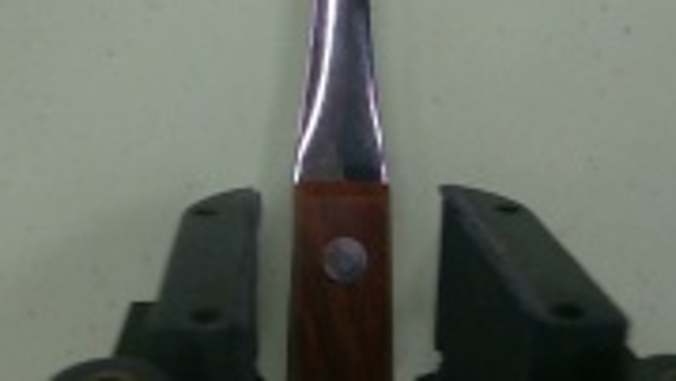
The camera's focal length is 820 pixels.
Question: What depth would a depth sensor at the camera report for the fork @ [341, 216]?
[1] 10.3cm
[2] 108.2cm
[3] 49.4cm
[4] 22.6cm
Answer: 1

Question: Next: the spot at [383, 190] or the spot at [591, 43], which is closer to the camera?
[1] the spot at [383, 190]
[2] the spot at [591, 43]
Answer: 1

Question: The spot at [557, 156]: more than 9.3cm from the lens or not?
[1] No
[2] Yes
Answer: 2

Question: How much distance separates the camera from the spot at [481, 9]?
[1] 7.6cm
[2] 13.7cm
Answer: 2

Question: how far away is the spot at [16, 167] from the camera in this shot
[1] 2.3cm
[2] 4.1cm
[3] 7.1cm
[4] 12.4cm
Answer: 4

Question: Camera-to-spot at [523, 99] range?
[1] 9.6cm
[2] 19.4cm
[3] 13.7cm
Answer: 3

